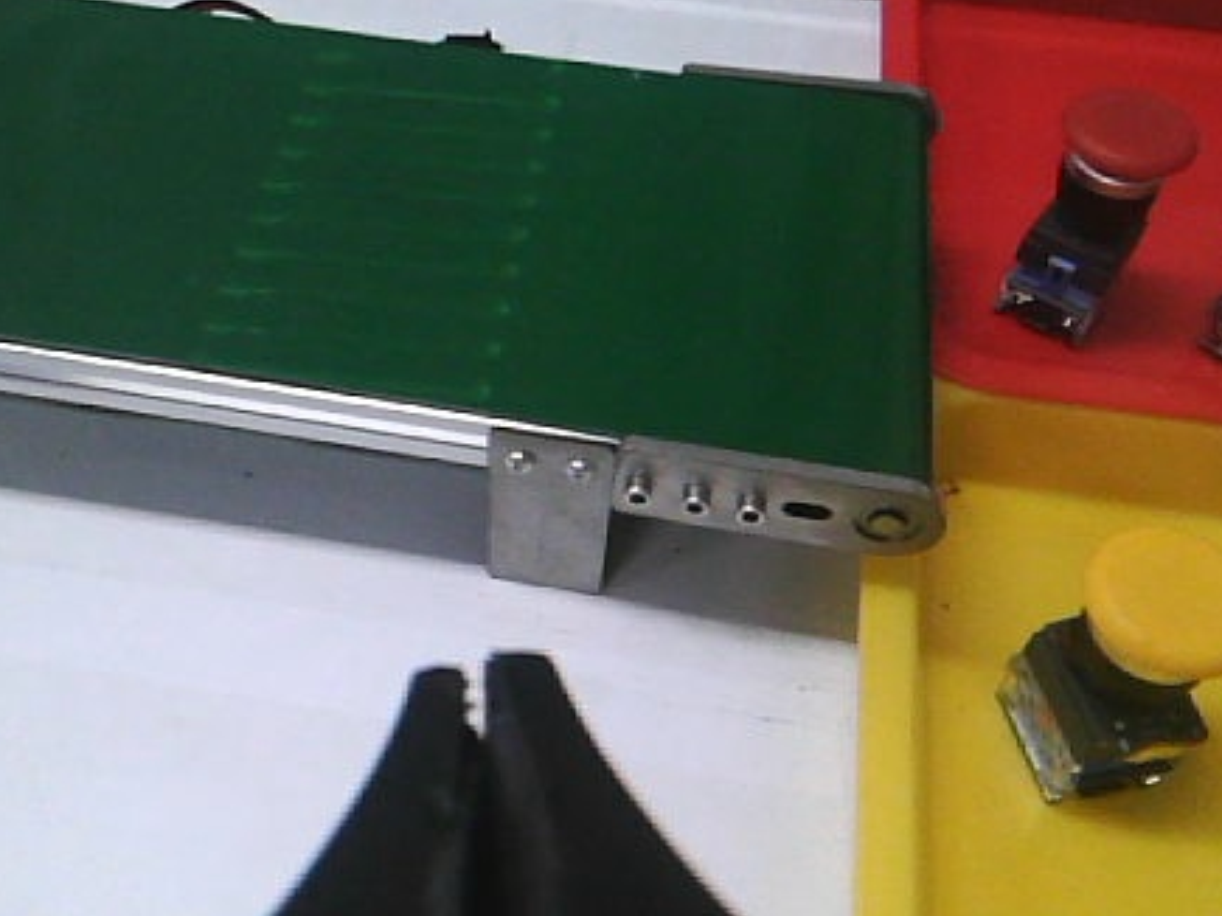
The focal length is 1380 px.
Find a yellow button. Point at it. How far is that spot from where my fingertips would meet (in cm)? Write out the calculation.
Where the fingertips would meet: at (504, 771), depth ~ 11.7 cm
Yellow button: at (1172, 608), depth ~ 30.4 cm
Forward = object depth - fingertip depth = 30.4 - 11.7 = 18.7 cm
Right of the fingertips ~ 15.1 cm
Down from the fingertips ~ 1.5 cm
Distance = sqrt(forward**2 + right**2 + down**2) = sqrt(18.7**2 + 15.1**2 + 1.5**2) = 24.1 cm
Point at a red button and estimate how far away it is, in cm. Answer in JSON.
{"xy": [1130, 136], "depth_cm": 40.3}
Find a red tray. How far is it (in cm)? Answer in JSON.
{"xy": [1012, 15], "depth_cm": 56.6}
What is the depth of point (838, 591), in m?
0.399
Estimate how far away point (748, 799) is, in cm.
35.9
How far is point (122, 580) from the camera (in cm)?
40.4
